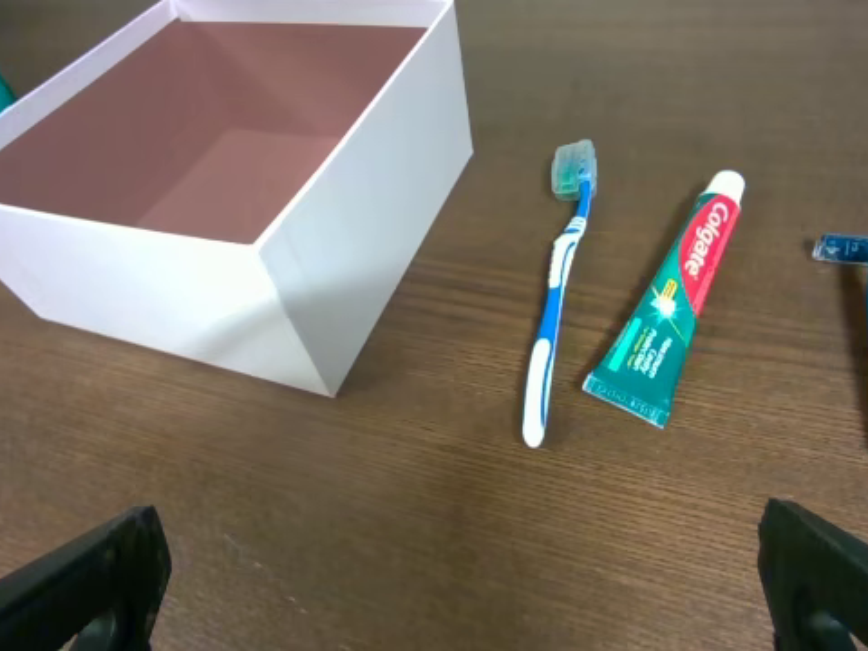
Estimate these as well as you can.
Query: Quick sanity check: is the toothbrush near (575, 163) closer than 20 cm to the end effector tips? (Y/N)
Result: N
